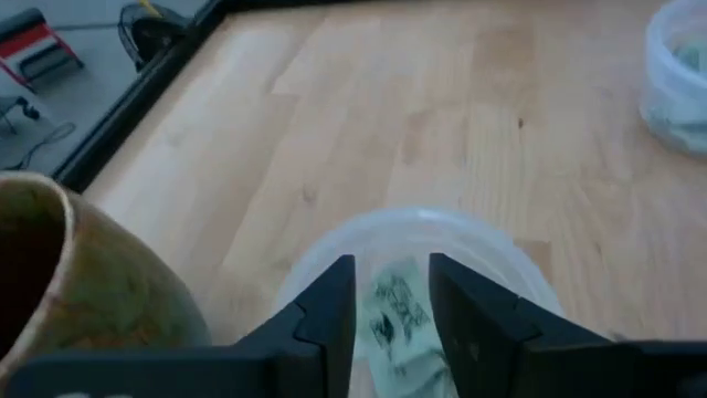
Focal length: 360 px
<question>Give me the range from the camera to the spot at pixel (371, 283). A rough figure will do. Tell me briefly.</question>
<answer>Roughly 18 cm from the viewpoint.</answer>
<question>Say whether the spot at pixel (629, 88) sits closer to the lens than the spot at pixel (569, 251) does.</question>
<answer>no</answer>
<question>How far apart, point to point, are the spot at pixel (428, 200) and the spot at pixel (291, 286)? A rough figure will do. Tell me briefly.</question>
<answer>Estimated: 11 cm.</answer>
<question>Camera distance of the spot at pixel (683, 264)? A rough figure will do. Tell me briefly.</question>
<answer>It's roughly 17 cm from the lens.</answer>
<question>Given the spot at pixel (291, 286) and the spot at pixel (428, 200), return the one farther from the camera. Tell me briefly.</question>
<answer>The more distant is the spot at pixel (428, 200).</answer>
<question>depth from camera for the spot at pixel (238, 330)
A rough figure will do. Tell me briefly.</question>
<answer>The camera is 20 cm from the spot at pixel (238, 330).</answer>
<question>How far does the spot at pixel (238, 330) sit from the spot at pixel (569, 251)? A rough figure will do. Tell me briefly.</question>
<answer>19 cm or so.</answer>
